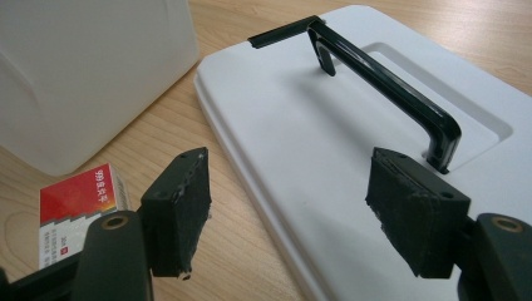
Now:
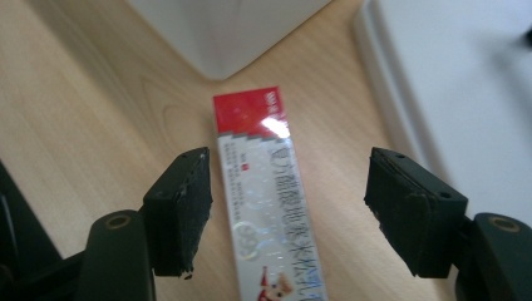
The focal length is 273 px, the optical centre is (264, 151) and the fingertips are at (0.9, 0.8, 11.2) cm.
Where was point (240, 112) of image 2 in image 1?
[66, 196]
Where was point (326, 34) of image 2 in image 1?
[173, 109]
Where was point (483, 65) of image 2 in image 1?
[291, 95]
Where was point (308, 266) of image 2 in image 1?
out of view
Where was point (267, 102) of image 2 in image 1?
[96, 179]
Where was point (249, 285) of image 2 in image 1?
out of view
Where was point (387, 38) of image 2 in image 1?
[210, 96]
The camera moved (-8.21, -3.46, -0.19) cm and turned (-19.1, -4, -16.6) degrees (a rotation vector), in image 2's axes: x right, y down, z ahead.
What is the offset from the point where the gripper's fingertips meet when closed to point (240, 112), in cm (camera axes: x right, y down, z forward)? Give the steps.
Same point in image 1: (66, 196)
Lens distortion: small
Corrected for the turn = (66, 196) rotated by (19.1, 4, 16.6) degrees = (96, 50)
Parallax in x = 96 - 240 = -144 px
Pixels from centre = 96 - 264 = -168 px
Depth = (focal length * move right - pixels from centre * move ahead) / parallax = (273 * (-8.21) - (-168) * (-0.19)) / (-144) = (-2241.33 - 31.92) / (-144) = -2273.25 / (-144) = 15.8 cm
Right of the camera = (x - centre x) * depth / focal length = (240 - 264) * 15.8 / 273 = -1.4 cm
Down from the camera = (y - centre y) * depth / focal length = (112 - 151) * 15.8 / 273 = -2.3 cm
Offset = (right, down, depth) - fingertips = (-1.4, -2.3, 15.8) - (0.9, 0.8, 11.2) = (-2.3, -3.1, 4.6) cm
Between the fingers? no
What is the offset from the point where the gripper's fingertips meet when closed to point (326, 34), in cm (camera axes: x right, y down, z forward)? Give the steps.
Same point in image 1: (173, 109)
Lens distortion: small
Corrected for the turn = (173, 109) rotated by (19.1, 4, 16.6) degrees = (215, -16)
Parallax in x = 215 - 326 = -111 px
Pixels from centre = 215 - 264 = -49 px
Depth = (focal length * move right - pixels from centre * move ahead) / parallax = (273 * (-8.21) - (-49) * (-0.19)) / (-111) = (-2241.33 - 9.31) / (-111) = -2250.64 / (-111) = 20.3 cm
Right of the camera = (x - centre x) * depth / focal length = (326 - 264) * 20.3 / 273 = 4.6 cm
Down from the camera = (y - centre y) * depth / focal length = (34 - 151) * 20.3 / 273 = -8.7 cm
Offset = (right, down, depth) - fingertips = (4.6, -8.7, 20.3) - (0.9, 0.8, 11.2) = (3.7, -9.5, 9.1) cm
Between the fingers? no
